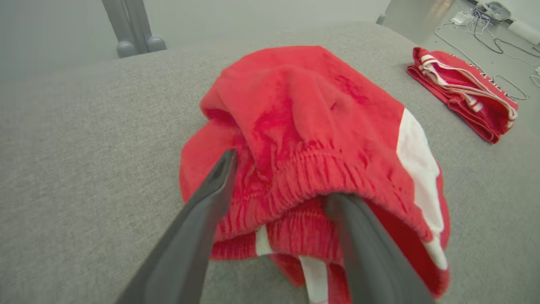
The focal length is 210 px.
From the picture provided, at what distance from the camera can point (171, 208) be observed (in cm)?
14.2

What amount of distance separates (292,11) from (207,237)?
75.3 cm

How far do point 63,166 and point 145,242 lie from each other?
0.291ft

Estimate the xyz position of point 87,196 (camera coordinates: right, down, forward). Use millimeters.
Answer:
(-125, 35, 137)

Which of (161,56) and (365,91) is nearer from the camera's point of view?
(365,91)

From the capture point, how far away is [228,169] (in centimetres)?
9.0

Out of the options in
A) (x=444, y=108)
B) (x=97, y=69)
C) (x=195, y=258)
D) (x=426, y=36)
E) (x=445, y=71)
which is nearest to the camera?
(x=195, y=258)

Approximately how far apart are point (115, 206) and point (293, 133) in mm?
131

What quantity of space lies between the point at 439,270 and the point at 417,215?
32 millimetres

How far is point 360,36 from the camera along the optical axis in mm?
395

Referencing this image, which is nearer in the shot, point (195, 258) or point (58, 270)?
point (195, 258)

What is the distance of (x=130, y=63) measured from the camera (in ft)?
0.782

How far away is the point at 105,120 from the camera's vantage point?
17.7 centimetres

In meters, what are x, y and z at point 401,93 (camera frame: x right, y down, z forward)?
(0.186, -0.073, 0.286)

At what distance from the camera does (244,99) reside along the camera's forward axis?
0.376ft

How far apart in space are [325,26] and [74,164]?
0.444 m

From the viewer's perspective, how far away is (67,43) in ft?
1.330

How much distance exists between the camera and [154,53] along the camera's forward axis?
0.260m

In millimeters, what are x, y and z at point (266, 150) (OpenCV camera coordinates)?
(-1, 2, 97)

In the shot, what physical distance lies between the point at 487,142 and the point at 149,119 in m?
0.417

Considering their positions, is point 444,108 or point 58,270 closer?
point 58,270

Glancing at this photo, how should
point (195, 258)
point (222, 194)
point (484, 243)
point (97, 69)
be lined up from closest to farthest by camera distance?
point (195, 258), point (222, 194), point (484, 243), point (97, 69)

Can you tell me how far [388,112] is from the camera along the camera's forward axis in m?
0.193
